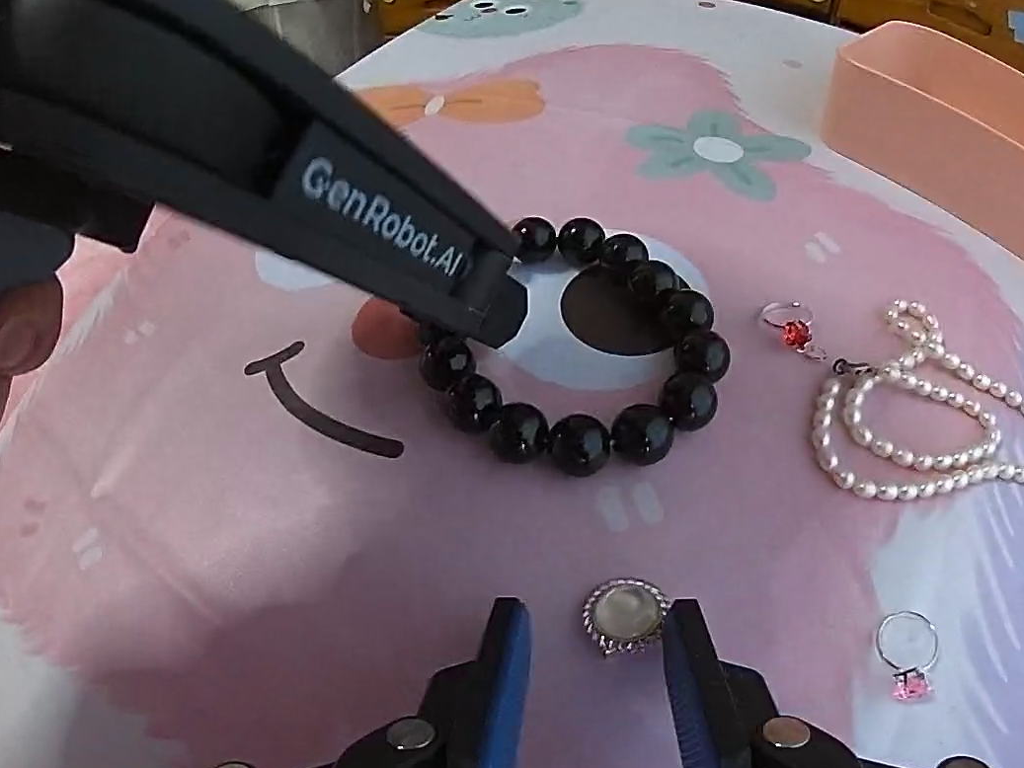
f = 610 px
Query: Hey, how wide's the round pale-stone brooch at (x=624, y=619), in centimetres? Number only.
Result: 2.0
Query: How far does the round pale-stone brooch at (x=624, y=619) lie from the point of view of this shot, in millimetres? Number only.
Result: 137
